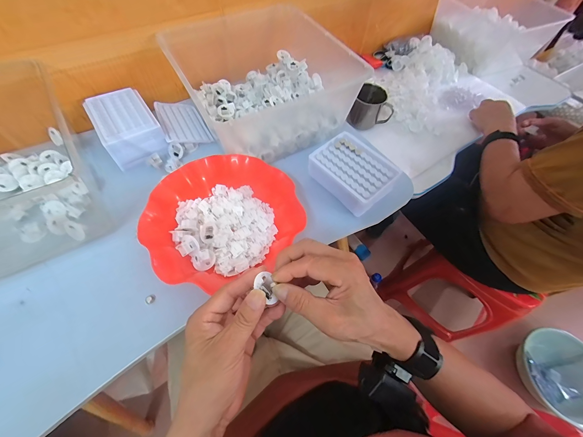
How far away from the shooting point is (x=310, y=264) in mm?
240

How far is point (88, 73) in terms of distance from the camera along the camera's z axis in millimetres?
463

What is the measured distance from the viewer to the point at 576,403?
94.3cm

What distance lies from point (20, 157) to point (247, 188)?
1.324 ft

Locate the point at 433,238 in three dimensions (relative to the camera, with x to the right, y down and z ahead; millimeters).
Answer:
(432, 61, 768)

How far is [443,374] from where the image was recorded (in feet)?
0.911

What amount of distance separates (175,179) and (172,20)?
1.051 feet

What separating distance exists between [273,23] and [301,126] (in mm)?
292

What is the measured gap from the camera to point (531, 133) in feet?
2.153

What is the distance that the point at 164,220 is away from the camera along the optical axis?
38.3cm

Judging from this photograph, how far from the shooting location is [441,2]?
77.6 centimetres

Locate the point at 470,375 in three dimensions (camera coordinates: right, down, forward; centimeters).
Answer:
(20.6, 18.0, 29.0)

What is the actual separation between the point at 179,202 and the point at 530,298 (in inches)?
35.37

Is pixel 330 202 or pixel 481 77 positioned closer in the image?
pixel 330 202

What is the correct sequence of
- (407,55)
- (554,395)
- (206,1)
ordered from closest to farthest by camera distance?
1. (206,1)
2. (407,55)
3. (554,395)

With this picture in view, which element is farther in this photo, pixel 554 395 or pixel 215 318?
pixel 554 395

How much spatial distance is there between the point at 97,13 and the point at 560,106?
4.532 feet

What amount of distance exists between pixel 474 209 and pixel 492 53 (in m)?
0.514

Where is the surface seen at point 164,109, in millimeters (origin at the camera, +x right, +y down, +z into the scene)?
(-262, -226, 524)

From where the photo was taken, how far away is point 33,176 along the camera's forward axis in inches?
16.82

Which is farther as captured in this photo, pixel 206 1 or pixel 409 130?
pixel 409 130

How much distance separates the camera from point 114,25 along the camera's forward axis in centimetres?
43.9

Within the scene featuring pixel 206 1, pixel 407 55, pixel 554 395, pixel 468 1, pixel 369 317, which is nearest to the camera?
pixel 369 317
